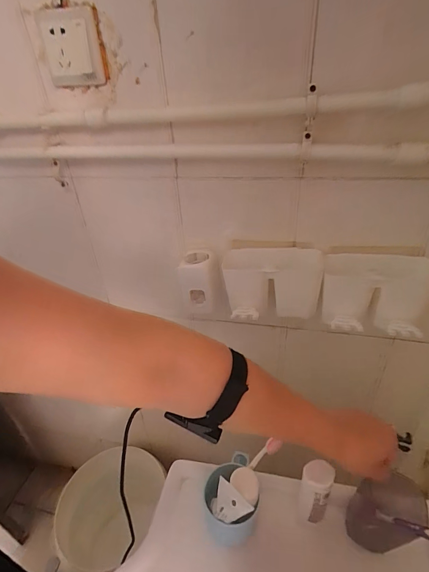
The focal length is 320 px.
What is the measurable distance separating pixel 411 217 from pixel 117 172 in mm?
475

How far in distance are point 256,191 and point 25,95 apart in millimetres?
408

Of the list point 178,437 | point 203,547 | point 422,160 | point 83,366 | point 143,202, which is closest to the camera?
point 83,366

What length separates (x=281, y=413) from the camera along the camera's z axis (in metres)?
0.340

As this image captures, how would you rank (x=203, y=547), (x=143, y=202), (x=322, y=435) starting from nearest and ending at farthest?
1. (x=322, y=435)
2. (x=203, y=547)
3. (x=143, y=202)

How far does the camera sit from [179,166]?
0.492m

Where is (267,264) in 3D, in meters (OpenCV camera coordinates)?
(0.087, -0.035, 0.513)

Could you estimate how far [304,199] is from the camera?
52.1 cm

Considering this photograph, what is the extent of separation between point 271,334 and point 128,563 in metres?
0.436

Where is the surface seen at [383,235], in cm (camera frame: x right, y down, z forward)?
(27.9, -8.4, 52.0)

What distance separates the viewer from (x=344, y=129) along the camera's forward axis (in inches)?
15.80

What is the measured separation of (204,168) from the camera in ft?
1.578

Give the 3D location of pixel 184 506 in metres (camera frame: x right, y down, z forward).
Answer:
(-0.048, 0.346, 0.496)

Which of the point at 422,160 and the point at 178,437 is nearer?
the point at 422,160

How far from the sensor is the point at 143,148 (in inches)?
18.09

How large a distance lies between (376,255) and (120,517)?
1114 millimetres

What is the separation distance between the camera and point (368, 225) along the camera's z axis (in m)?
0.511

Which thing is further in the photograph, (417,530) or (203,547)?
(203,547)

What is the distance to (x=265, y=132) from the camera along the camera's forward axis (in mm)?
428

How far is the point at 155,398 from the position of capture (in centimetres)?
29.5

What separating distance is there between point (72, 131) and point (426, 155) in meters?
0.496

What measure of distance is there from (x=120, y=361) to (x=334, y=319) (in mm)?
391
